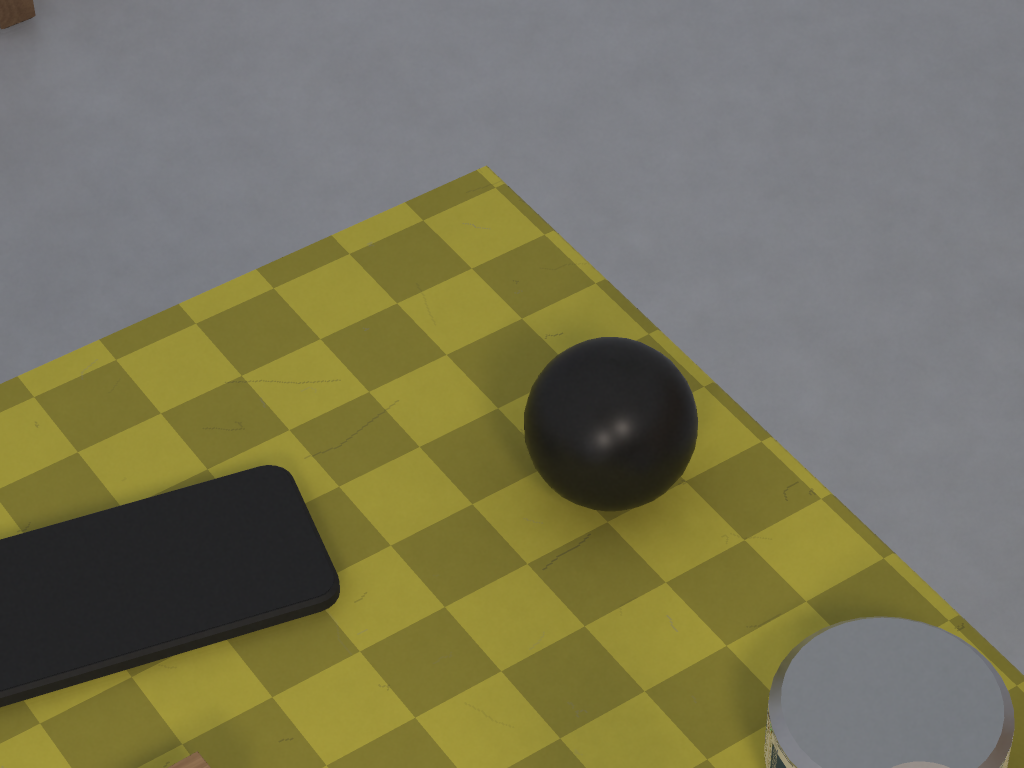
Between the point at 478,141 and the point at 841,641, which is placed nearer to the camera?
the point at 841,641

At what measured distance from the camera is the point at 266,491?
1054mm

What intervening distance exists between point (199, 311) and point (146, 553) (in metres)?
0.14

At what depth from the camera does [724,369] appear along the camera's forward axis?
7.267 ft

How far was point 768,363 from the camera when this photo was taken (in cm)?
221.9

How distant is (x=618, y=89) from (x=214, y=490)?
1.47m

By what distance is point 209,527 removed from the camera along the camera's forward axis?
3.415 ft

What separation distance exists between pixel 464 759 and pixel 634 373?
0.16 m

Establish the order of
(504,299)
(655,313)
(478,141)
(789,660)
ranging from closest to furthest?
(789,660) < (504,299) < (655,313) < (478,141)

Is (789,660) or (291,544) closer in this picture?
(789,660)

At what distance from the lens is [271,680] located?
1.00 metres

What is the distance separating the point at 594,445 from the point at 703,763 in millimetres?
125

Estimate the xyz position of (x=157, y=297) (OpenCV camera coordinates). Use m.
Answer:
(-0.297, -0.072, 2.282)

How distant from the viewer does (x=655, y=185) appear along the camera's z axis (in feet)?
7.80

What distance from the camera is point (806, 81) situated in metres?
2.48

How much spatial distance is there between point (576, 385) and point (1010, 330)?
1.29m

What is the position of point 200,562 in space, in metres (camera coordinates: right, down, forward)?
(-0.118, 0.067, 1.028)

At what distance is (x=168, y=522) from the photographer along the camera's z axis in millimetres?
1043

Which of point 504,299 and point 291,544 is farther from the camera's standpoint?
point 504,299

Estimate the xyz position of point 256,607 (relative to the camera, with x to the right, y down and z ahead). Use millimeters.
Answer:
(-95, 83, 1012)

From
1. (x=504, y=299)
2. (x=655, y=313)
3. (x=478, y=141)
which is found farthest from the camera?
(x=478, y=141)

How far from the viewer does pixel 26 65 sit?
2.51 metres

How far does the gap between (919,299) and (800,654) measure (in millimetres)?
1344
